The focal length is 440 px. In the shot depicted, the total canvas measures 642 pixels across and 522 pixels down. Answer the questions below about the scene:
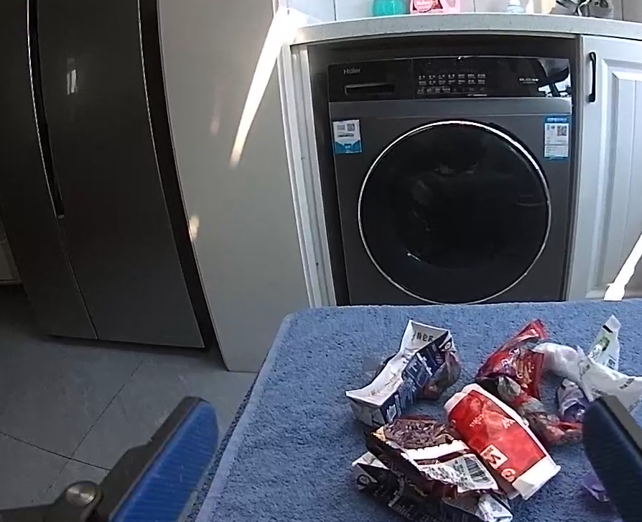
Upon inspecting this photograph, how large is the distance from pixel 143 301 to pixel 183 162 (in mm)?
539

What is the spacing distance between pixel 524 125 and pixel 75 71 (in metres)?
1.286

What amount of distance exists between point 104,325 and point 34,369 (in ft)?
1.426

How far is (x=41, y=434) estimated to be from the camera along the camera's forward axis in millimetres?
1168

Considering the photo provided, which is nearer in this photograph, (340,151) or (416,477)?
(416,477)

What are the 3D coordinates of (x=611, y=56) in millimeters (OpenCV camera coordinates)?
(687, -517, 823)

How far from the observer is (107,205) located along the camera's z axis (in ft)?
4.180

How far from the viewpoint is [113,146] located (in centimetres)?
118.3

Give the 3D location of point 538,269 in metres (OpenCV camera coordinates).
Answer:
(0.569, 0.022, 1.058)

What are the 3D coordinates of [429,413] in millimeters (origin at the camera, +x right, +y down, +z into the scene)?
(109, 159, 428)

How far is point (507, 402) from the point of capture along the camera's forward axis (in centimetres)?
37.5

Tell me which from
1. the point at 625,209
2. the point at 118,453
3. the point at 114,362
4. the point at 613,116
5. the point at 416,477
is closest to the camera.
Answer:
the point at 416,477

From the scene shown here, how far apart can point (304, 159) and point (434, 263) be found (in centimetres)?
42.5

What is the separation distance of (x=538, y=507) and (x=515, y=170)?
846 millimetres

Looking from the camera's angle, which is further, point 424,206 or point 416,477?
point 424,206

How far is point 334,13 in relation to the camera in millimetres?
1497

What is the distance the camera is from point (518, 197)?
3.241 feet

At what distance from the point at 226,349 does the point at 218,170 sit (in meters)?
0.553

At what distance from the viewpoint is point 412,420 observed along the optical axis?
36.3 cm

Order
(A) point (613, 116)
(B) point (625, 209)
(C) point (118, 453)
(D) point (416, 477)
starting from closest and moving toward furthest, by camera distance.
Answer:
(D) point (416, 477), (A) point (613, 116), (B) point (625, 209), (C) point (118, 453)

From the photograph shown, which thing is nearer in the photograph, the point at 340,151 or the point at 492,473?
the point at 492,473

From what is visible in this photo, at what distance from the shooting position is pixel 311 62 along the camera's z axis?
3.383 ft

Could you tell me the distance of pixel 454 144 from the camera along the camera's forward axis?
3.211 feet
